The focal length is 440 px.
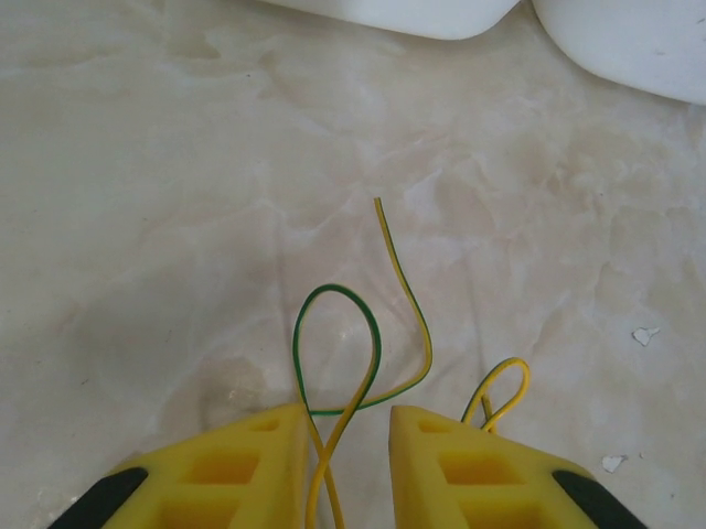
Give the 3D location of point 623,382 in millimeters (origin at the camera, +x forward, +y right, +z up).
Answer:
(153, 99, -41)

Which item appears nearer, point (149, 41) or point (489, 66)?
point (149, 41)

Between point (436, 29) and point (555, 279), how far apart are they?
0.10m

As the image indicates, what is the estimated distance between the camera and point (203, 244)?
4.44 inches

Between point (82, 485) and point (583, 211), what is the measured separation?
0.18m

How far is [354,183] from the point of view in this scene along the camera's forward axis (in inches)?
5.35

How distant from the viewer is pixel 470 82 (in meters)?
0.17

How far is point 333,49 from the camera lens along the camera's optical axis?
5.88 inches

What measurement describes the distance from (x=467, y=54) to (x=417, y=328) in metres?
0.12

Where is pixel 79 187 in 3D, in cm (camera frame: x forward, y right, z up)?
(10.6, -6.5, 2.0)

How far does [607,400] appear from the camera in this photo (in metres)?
0.15

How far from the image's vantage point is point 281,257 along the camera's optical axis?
4.72 inches

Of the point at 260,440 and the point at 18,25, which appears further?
the point at 18,25

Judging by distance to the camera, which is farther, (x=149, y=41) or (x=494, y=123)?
(x=494, y=123)

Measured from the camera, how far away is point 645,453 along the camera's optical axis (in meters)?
0.15

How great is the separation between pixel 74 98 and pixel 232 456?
0.327 ft

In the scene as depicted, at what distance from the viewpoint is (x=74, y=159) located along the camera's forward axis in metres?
0.11
